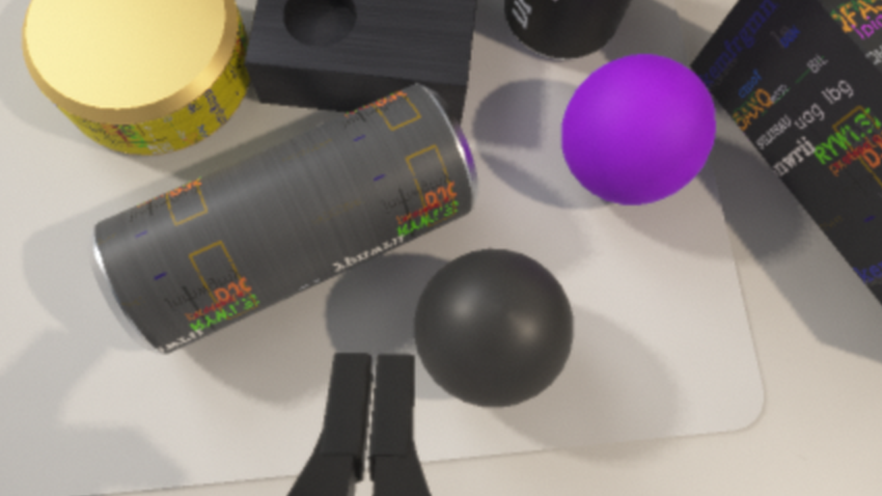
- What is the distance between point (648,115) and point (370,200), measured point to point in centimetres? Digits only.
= 10
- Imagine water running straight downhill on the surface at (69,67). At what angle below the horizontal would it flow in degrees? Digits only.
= 0
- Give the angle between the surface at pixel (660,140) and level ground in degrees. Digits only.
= 34
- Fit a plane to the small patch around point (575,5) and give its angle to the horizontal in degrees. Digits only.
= 90
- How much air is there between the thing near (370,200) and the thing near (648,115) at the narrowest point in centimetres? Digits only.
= 4
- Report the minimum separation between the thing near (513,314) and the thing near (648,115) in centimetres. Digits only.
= 4
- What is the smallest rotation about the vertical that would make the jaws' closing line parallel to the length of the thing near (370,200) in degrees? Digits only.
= 28
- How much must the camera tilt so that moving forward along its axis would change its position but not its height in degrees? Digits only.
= 71
